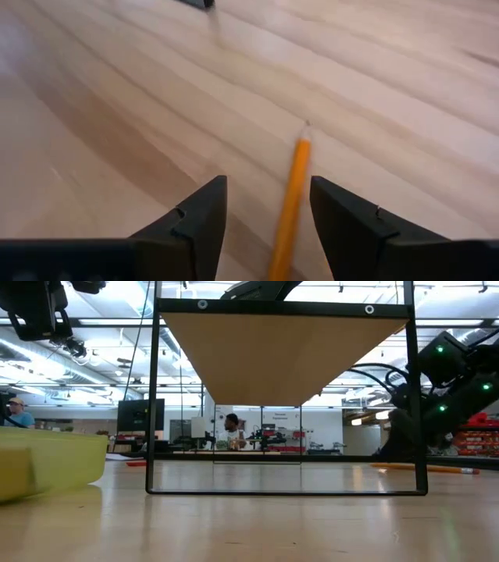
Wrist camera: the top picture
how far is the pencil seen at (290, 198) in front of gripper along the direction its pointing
0.8cm
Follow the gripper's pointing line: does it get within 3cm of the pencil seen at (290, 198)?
Yep
